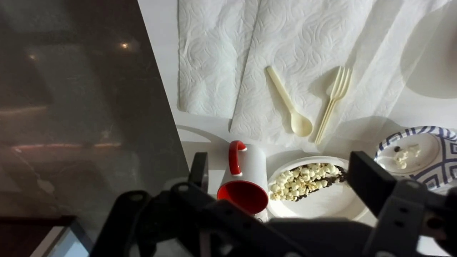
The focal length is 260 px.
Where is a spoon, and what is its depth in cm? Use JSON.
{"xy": [300, 123], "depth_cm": 46.1}
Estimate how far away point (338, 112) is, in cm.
44.2
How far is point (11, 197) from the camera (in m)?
2.053
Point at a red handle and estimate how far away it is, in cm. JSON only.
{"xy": [237, 146], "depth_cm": 45.3}
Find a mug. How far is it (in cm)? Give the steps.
Position in the image: (243, 189)
Edge pixels: (225, 172), (267, 183)
Size in pixels = √((267 − 225)² + (183 − 172)²) = 43 px
True size ≈ 7.4 cm
Depth = focal length × true size / size in pixels = 260 × 7.4 / 43 = 44.7 cm
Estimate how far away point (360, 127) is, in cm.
45.3
